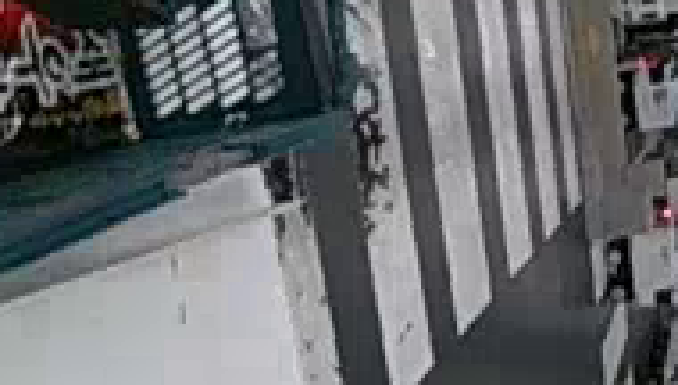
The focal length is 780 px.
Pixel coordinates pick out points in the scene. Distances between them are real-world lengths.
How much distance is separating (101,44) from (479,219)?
3333 mm

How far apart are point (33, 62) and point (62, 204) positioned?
0.182 m

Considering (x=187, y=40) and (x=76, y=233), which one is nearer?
(x=76, y=233)

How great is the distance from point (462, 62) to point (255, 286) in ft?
10.450

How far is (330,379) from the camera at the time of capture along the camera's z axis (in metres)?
2.282

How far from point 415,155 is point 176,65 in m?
2.557

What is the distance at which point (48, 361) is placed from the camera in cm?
48.1

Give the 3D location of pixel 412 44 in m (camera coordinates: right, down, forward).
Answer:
(0.302, -0.586, 3.121)

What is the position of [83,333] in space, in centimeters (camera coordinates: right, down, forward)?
(-15.5, 8.9, 50.6)

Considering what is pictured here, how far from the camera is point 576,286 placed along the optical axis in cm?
585.5

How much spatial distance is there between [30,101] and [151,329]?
18.3 centimetres

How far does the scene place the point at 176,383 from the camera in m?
0.572

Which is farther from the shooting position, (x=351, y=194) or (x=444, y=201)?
(x=444, y=201)

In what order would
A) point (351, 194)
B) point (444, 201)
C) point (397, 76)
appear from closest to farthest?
point (351, 194) → point (397, 76) → point (444, 201)

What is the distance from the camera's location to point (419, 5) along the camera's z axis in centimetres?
324.5

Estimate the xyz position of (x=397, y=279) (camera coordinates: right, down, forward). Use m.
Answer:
(0.219, 0.318, 2.787)

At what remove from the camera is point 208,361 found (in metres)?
0.605

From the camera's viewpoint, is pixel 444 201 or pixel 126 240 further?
pixel 444 201

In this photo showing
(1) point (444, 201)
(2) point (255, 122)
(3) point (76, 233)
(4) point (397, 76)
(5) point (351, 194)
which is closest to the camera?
(3) point (76, 233)

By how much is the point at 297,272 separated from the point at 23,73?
1.764 metres

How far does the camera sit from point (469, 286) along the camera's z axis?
348.8 centimetres

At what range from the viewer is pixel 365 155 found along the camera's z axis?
2645 mm

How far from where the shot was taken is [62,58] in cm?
47.2
